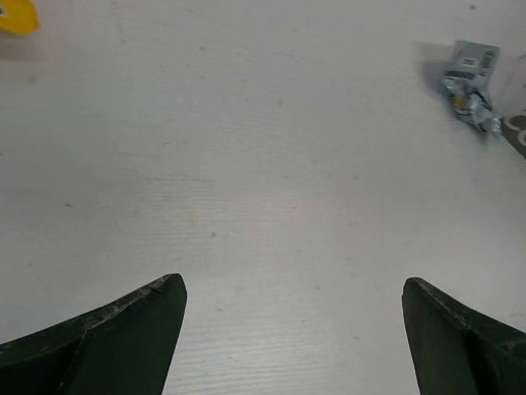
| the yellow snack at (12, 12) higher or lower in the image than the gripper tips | higher |
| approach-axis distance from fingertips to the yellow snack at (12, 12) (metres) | 0.16 |
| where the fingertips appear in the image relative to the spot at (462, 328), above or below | above |
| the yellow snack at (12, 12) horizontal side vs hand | left |
